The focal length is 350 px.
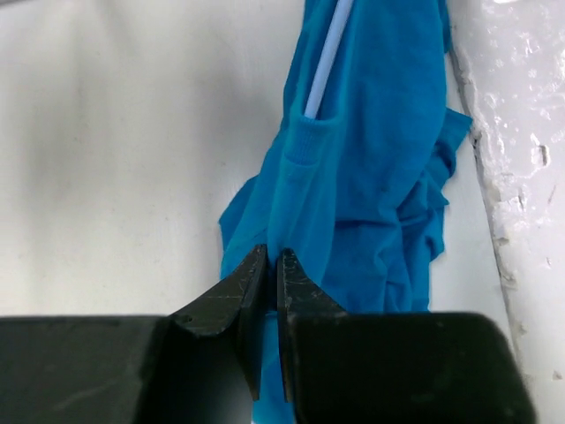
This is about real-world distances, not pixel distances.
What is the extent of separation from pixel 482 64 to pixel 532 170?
108mm

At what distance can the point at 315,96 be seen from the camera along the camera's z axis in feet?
0.37

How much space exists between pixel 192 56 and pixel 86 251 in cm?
24.1

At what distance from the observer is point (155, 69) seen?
0.38 m

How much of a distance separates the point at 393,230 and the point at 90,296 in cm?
31.7

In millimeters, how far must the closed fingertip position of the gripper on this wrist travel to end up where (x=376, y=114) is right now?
147

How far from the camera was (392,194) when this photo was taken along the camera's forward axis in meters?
0.26

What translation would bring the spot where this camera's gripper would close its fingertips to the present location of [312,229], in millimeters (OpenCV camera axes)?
(18, -11, 1)

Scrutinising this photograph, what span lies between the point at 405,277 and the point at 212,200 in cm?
19.9

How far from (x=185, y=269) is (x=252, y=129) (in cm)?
15.9

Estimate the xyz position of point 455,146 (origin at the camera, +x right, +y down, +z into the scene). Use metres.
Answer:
(0.149, -0.062, 0.302)

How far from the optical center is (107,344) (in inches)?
1.26

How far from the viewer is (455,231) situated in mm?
314

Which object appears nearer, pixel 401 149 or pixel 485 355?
pixel 485 355

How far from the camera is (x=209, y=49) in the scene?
0.37 metres

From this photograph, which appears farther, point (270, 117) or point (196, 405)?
point (270, 117)

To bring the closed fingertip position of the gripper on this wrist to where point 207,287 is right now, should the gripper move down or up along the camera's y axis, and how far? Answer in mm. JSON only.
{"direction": "down", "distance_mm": 55}

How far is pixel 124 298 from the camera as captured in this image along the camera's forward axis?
0.36 meters

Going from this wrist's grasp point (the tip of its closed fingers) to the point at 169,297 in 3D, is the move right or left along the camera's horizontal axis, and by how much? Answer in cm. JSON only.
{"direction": "left", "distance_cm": 11.2}

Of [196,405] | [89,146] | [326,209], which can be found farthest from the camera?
[89,146]

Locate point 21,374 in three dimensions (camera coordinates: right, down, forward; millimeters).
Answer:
(-23, 14, 30)

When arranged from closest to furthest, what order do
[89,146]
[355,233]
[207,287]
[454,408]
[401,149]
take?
[454,408] → [401,149] → [355,233] → [207,287] → [89,146]

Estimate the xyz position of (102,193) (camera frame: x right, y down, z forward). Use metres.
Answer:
(-0.199, -0.026, 0.376)

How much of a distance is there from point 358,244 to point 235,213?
0.381 feet

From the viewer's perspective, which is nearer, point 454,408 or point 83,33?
point 454,408

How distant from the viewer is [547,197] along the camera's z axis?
30.3 cm

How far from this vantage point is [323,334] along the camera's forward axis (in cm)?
3.2
